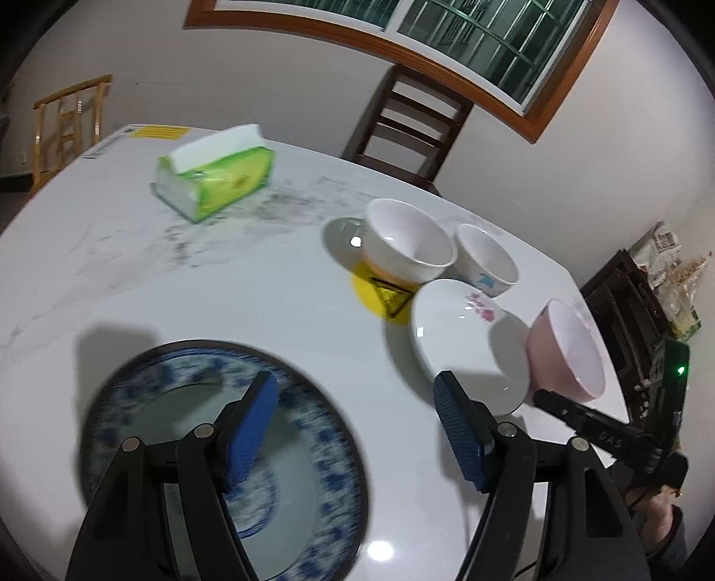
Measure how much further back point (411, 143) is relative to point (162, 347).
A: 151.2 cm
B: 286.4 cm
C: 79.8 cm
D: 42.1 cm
C
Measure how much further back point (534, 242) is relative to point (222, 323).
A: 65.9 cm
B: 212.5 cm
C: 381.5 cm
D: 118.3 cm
D
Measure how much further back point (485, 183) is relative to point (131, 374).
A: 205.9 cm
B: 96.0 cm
B
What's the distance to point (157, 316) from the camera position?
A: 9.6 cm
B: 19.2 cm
B
